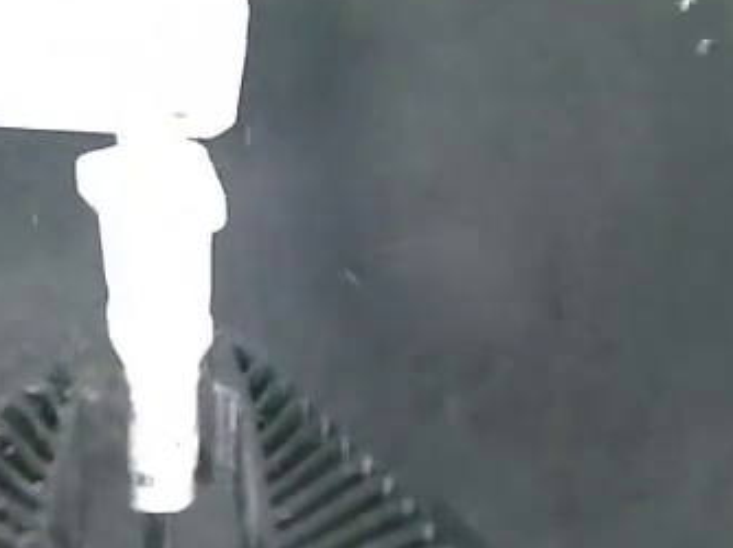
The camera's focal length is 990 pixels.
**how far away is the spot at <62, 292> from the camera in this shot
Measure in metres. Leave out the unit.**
0.186

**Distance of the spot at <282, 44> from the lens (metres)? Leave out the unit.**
0.174

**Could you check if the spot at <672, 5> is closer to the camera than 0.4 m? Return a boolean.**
True

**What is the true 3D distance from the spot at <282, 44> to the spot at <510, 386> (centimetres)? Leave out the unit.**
8.6

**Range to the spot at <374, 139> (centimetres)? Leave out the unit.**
18.5

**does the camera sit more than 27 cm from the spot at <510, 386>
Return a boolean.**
False

